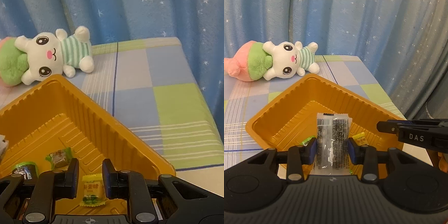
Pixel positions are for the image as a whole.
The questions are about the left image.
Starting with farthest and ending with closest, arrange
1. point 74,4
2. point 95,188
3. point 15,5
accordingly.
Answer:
point 15,5
point 74,4
point 95,188

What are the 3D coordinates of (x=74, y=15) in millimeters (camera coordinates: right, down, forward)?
(-110, -309, 533)

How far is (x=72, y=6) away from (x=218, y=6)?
1.590 feet

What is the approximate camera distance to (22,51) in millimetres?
418

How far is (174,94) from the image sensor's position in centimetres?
32.6

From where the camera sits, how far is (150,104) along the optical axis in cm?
32.0

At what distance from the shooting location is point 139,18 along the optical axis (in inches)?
20.39

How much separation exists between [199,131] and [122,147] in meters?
0.131

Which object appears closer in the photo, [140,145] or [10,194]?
[10,194]

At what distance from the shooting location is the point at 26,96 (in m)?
0.303

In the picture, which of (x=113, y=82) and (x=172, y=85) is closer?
(x=172, y=85)

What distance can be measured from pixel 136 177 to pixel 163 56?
1.280 feet

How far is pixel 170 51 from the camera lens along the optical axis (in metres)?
0.438

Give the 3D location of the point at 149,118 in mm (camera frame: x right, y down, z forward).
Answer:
(60, 10, 298)

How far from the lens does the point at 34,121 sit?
322mm

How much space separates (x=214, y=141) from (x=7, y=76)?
0.456m

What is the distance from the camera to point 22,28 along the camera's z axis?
628 mm
